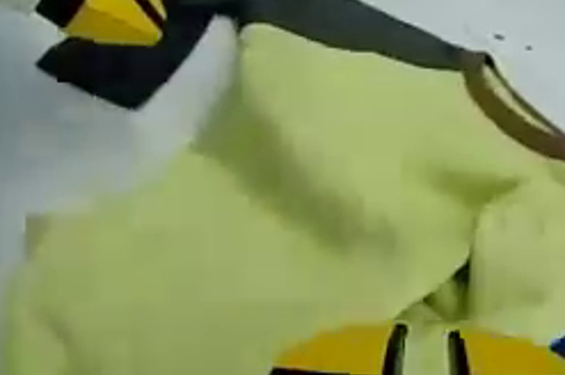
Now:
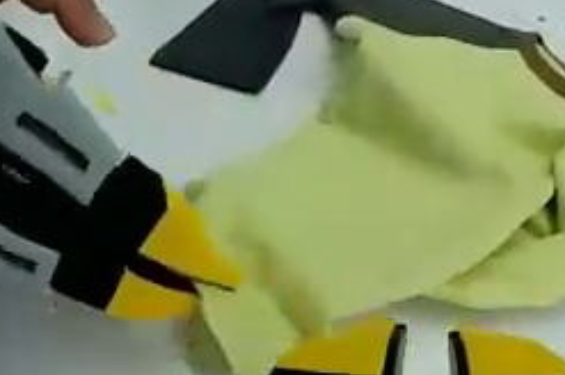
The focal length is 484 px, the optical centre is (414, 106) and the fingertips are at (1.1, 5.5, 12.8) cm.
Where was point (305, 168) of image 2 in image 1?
[166, 207]
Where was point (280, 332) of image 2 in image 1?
out of view
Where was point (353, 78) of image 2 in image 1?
[237, 98]
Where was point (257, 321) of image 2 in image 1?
out of view
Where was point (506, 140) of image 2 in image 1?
[423, 186]
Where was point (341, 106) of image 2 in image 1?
[220, 131]
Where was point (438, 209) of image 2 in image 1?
[318, 272]
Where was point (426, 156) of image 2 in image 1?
[316, 201]
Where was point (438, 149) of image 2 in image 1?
[333, 194]
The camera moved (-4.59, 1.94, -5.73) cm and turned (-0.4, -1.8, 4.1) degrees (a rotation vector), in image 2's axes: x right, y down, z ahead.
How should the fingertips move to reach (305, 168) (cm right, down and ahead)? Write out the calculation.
In image 1: (166, 207)
Lens distortion: too large to triangulate
Depth ≈ 25.5 cm
Right of the camera ≈ -5.9 cm
Down from the camera ≈ 3.3 cm
Offset = (right, down, depth) − fingertips = (-5.9, 3.3, 25.5) − (1.1, 5.5, 12.8) = (-7.0, -2.2, 12.7) cm
Between the fingers? no
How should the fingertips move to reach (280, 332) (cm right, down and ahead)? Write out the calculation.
In image 1: out of view, so can't triangulate
Depth ≈ 17.8 cm
Right of the camera ≈ -5.5 cm
Down from the camera ≈ 9.3 cm
Offset = (right, down, depth) − fingertips = (-5.5, 9.3, 17.8) − (1.1, 5.5, 12.8) = (-6.6, 3.8, 5.0) cm
Between the fingers? no
